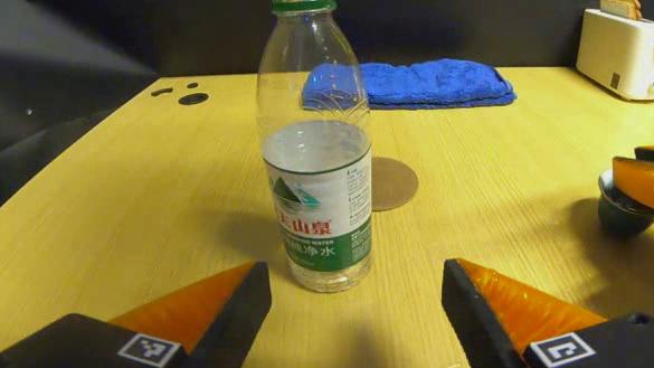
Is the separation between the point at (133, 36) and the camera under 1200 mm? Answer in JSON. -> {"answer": true}
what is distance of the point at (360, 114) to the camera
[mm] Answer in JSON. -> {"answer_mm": 169}
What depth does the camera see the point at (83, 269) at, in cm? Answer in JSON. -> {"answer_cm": 26.4}
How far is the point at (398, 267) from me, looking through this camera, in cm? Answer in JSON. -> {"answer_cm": 26.8}
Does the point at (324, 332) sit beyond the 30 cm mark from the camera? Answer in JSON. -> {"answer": false}
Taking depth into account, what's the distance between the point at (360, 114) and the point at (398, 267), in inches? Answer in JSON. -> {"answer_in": 6.1}
